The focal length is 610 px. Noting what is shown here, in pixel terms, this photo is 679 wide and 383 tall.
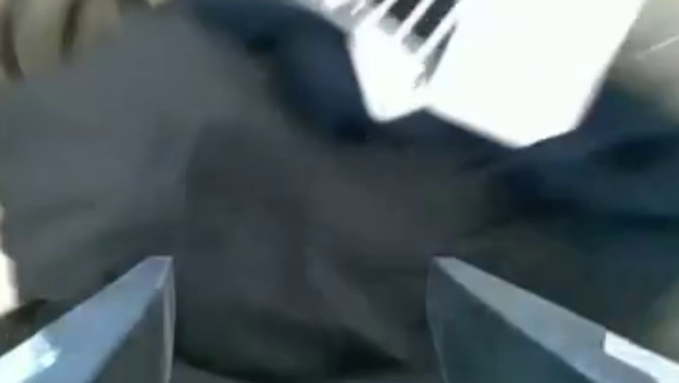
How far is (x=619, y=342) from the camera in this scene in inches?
3.03

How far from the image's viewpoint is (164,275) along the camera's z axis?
0.307 ft

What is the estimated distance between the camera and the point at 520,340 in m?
0.08

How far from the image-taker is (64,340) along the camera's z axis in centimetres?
6.9

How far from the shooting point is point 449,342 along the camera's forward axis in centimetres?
10.1

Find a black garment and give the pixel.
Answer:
(284,214)

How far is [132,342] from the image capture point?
0.07 m

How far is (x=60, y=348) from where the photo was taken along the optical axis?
0.218 feet

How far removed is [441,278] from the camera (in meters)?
0.10
